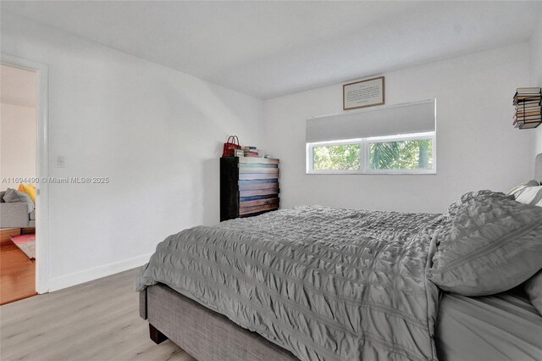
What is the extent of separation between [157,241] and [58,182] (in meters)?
1.29

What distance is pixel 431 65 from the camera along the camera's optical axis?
3260 mm

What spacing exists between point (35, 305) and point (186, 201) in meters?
1.87

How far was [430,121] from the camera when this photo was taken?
328 centimetres

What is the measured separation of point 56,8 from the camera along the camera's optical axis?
7.25ft

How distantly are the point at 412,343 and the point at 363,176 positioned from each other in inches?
125

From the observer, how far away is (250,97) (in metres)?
4.68

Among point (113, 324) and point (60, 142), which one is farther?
point (60, 142)

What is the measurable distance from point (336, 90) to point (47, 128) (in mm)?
3630

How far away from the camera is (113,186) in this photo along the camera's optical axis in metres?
2.95

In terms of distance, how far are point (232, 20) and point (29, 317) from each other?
2984 millimetres

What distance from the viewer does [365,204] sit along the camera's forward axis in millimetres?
3760

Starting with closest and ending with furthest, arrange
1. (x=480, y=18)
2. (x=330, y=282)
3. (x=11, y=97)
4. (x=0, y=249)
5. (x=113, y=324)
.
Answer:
(x=330, y=282)
(x=113, y=324)
(x=480, y=18)
(x=0, y=249)
(x=11, y=97)

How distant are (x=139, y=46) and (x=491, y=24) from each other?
3602 millimetres

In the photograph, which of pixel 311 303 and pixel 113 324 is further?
pixel 113 324

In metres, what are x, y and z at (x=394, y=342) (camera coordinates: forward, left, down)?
(0.85, -0.41, 0.54)

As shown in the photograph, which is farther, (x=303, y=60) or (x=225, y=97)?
(x=225, y=97)

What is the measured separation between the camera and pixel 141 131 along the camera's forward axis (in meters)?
3.19

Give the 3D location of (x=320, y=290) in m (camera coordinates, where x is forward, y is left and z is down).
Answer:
(1.04, -0.20, 0.44)

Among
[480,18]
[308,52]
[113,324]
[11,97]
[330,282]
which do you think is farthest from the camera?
[11,97]

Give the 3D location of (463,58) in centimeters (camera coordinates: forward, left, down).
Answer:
(307, -230, -146)

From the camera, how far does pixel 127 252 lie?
10.0 feet

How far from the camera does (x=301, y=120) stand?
14.5ft
